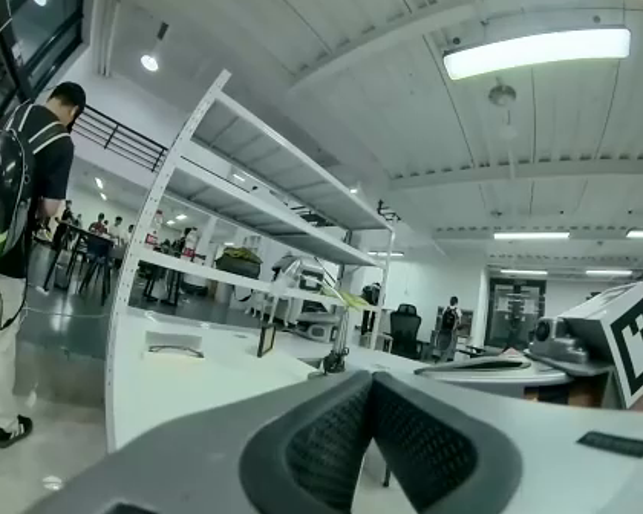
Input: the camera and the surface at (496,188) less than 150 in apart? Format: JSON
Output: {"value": true}
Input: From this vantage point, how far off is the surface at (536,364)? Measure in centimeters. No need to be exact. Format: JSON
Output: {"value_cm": 12}
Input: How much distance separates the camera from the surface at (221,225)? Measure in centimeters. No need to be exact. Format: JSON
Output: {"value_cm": 696}
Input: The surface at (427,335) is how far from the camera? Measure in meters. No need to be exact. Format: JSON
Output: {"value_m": 4.67}
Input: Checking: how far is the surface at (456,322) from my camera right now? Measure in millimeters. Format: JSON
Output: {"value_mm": 4281}
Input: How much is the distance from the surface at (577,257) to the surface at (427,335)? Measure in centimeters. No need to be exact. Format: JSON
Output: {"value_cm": 414}
